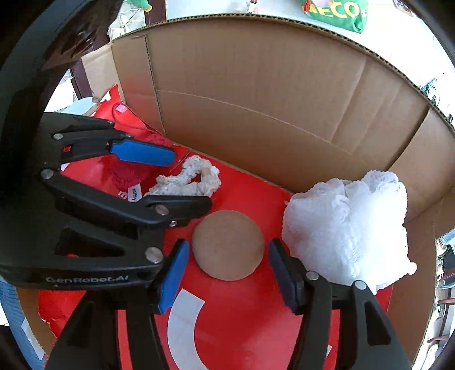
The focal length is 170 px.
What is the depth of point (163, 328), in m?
0.096
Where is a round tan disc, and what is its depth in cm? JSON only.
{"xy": [228, 242], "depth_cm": 12.8}
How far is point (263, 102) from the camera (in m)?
0.104
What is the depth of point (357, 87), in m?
0.062
